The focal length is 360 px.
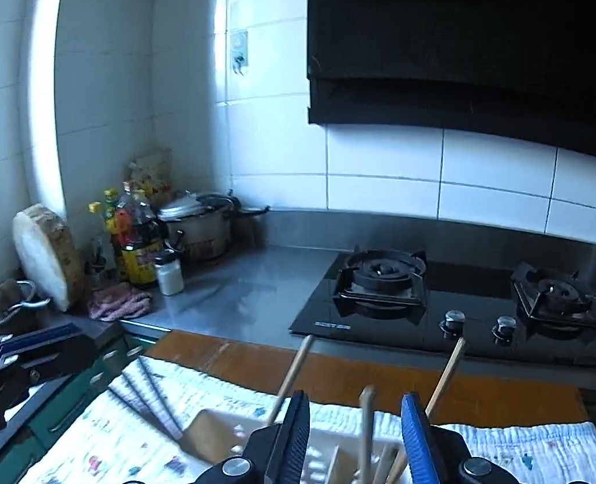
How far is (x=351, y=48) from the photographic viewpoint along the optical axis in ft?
2.699

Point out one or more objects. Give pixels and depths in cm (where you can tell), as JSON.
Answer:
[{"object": "wooden spatula", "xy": [214, 434], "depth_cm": 29.1}, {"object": "wooden-handled utensil", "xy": [366, 445]}]

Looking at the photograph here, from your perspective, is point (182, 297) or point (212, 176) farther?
point (212, 176)

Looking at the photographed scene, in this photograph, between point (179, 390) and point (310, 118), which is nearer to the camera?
point (179, 390)

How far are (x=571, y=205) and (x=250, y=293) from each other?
92.7 centimetres

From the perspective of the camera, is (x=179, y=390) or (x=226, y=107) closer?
(x=179, y=390)

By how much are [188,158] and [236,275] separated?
51.7 centimetres

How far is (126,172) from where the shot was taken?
1.117 metres

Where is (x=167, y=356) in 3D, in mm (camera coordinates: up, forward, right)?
(-202, 612, -251)

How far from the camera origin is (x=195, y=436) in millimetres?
273

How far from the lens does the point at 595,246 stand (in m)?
0.780

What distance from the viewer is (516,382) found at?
1.530ft

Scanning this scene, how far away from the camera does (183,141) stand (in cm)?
119.7

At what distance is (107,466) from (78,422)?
0.414 feet

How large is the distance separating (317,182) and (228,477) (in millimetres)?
1042

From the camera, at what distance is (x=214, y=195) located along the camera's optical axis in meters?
1.034

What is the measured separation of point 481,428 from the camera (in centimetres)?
38.3

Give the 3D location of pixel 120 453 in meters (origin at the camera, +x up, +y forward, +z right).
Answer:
(-0.277, 0.393, -0.266)
